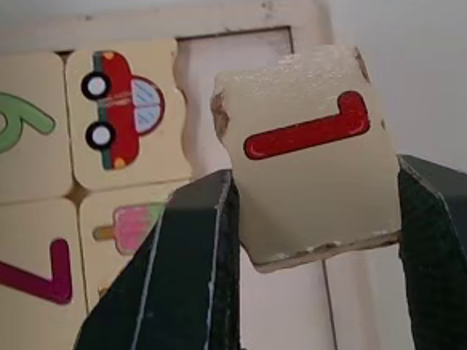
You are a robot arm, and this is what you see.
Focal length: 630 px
the tile at pixel column 301, row 127 - width	25 mm
